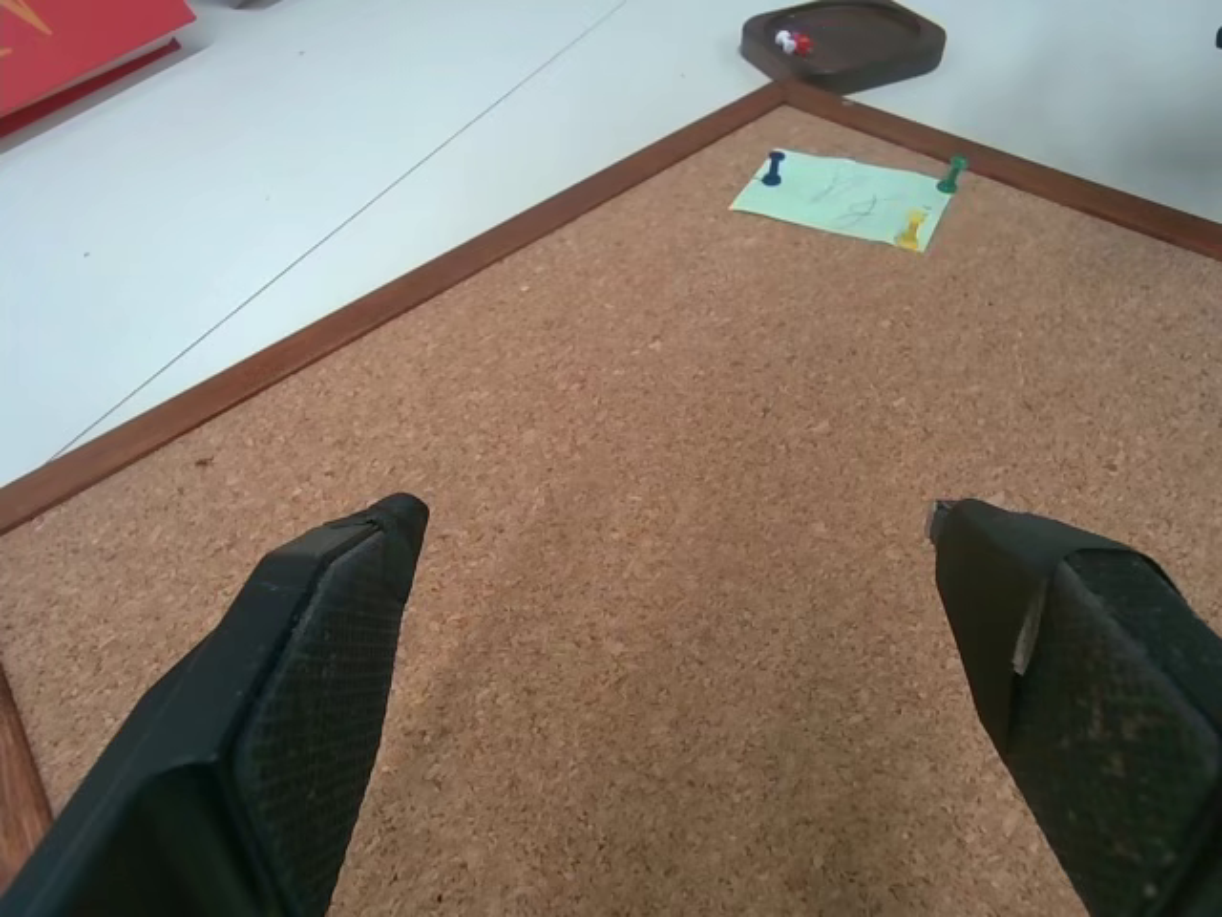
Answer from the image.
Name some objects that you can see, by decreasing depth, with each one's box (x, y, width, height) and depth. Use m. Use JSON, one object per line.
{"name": "dark brown tray", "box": [741, 0, 204, 94], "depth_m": 0.386}
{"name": "green paper note", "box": [731, 151, 222, 101], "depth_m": 0.287}
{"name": "yellow push pin", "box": [895, 210, 33, 42], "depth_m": 0.267}
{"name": "cork board", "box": [0, 107, 1222, 808], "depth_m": 0.174}

